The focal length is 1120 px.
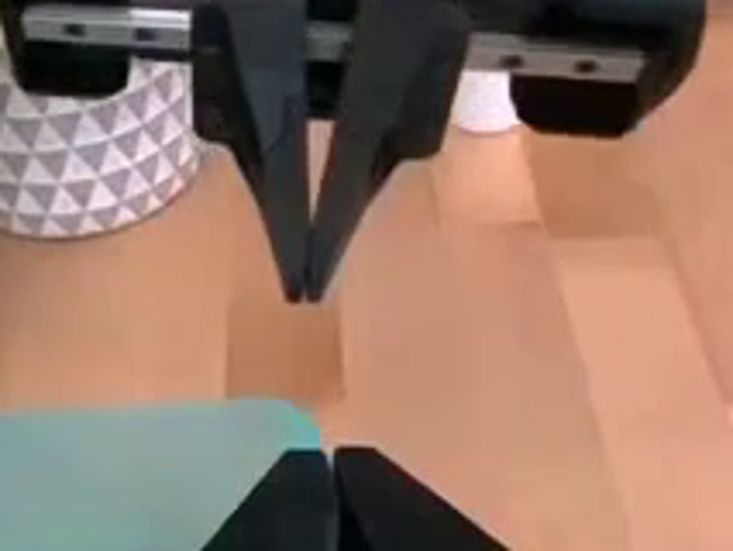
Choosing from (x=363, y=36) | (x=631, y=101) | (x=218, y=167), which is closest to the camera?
(x=363, y=36)

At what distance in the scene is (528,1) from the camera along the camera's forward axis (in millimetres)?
317

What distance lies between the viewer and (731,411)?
43.9 centimetres

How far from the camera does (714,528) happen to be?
0.399 m

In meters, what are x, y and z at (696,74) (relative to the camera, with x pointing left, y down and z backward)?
(-0.168, -0.104, -0.614)

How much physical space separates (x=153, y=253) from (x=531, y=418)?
7.42 inches

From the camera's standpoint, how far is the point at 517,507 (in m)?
0.404

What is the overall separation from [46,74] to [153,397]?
15.8cm

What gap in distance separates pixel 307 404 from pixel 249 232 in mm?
112

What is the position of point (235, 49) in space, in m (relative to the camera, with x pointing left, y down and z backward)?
(0.035, -0.059, -0.294)

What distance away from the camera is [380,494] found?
3.75 inches

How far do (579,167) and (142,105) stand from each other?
21.2 centimetres

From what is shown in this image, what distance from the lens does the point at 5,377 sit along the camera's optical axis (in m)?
0.449

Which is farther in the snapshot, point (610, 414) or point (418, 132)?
point (610, 414)

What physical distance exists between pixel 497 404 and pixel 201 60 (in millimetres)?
198

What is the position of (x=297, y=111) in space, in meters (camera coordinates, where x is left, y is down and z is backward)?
(0.019, -0.043, -0.294)

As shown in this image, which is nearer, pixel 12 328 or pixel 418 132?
pixel 418 132

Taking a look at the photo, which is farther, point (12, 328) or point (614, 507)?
point (12, 328)

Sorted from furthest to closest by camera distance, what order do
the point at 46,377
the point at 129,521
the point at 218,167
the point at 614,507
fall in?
the point at 218,167 > the point at 46,377 > the point at 614,507 > the point at 129,521

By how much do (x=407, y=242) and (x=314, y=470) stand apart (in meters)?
0.413

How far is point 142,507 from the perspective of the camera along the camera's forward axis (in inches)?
14.56

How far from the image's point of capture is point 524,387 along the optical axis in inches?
17.60

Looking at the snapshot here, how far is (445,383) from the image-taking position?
448 millimetres
